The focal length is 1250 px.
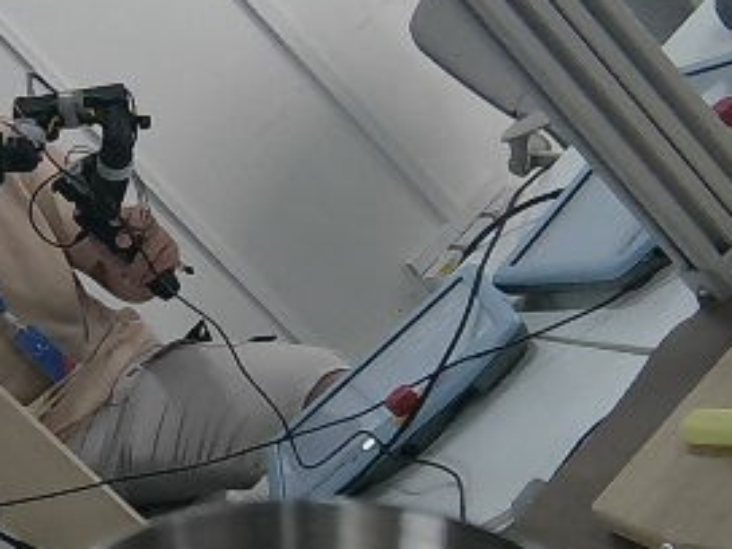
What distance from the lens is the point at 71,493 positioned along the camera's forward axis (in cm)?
121.1

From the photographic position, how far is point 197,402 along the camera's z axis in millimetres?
1529

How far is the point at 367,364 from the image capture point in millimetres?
1310

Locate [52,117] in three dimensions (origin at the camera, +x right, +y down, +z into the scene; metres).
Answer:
(-0.321, -0.162, 1.265)

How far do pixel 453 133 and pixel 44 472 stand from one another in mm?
1766

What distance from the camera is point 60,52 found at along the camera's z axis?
2495 millimetres

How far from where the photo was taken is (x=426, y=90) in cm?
279.8

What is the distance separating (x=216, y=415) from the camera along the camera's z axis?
4.943 ft

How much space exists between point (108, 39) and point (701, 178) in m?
2.009

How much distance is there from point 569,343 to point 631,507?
50.1 cm

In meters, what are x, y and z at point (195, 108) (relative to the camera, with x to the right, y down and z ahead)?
(-0.356, -0.345, 2.604)

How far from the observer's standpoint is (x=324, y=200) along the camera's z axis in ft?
8.897

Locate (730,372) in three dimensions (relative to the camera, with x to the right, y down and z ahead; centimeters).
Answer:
(17.5, 4.8, 63.3)

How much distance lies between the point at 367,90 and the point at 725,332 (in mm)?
2112

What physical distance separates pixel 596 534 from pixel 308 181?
2103 millimetres

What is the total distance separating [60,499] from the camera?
47.54 inches

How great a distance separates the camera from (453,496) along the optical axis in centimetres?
101.7

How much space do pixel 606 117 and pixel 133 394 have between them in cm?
104.4
